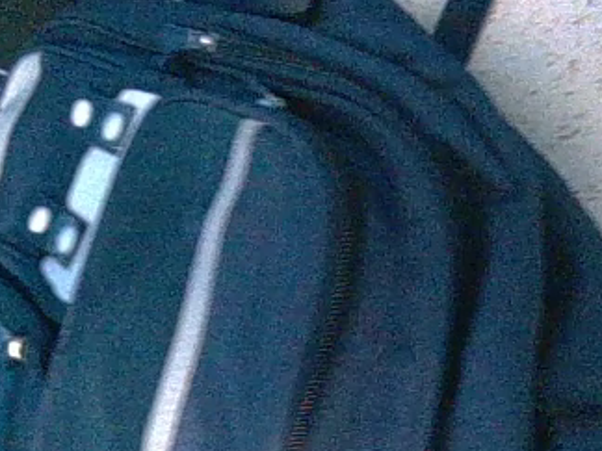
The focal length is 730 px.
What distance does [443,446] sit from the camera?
0.630 feet

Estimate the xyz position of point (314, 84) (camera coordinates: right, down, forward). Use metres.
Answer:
(0.005, -0.048, 0.260)

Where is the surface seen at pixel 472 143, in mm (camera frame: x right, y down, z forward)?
(49, -23, 208)

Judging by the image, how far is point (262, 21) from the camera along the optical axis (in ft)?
0.989

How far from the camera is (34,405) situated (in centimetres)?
36.5

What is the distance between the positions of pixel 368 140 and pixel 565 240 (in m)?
0.066

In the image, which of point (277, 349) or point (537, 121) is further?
point (537, 121)

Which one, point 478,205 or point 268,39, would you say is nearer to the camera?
point 478,205

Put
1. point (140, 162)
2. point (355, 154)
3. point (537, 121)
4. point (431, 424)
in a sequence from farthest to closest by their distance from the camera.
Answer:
1. point (140, 162)
2. point (537, 121)
3. point (355, 154)
4. point (431, 424)

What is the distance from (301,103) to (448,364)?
11.2cm

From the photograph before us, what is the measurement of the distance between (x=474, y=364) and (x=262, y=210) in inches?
3.37

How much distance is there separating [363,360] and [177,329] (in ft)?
0.270

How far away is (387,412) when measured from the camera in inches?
7.77

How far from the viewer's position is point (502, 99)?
0.901ft

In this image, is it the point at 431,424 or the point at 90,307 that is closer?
the point at 431,424

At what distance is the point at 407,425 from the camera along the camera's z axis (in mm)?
194

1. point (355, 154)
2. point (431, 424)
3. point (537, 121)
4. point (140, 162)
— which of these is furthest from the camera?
point (140, 162)

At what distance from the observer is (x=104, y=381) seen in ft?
0.957

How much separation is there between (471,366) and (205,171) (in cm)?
12.4

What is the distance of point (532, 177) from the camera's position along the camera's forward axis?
7.90 inches

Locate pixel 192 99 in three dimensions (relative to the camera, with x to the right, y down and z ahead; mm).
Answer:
(-41, -48, 286)

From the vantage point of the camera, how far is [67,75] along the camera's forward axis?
0.414 metres

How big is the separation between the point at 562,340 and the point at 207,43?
20.0 cm
